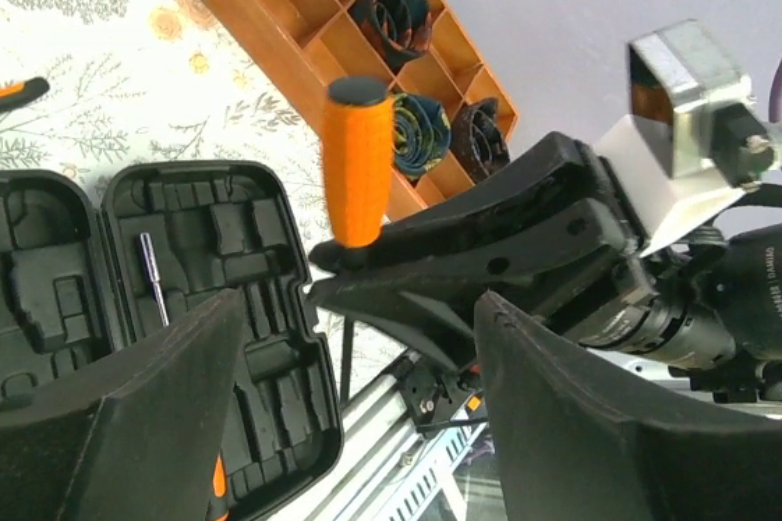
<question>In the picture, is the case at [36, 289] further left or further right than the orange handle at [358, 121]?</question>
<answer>left</answer>
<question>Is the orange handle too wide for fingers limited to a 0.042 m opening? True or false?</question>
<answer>false</answer>
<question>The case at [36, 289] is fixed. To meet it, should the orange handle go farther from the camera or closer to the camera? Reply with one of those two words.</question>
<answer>farther</answer>
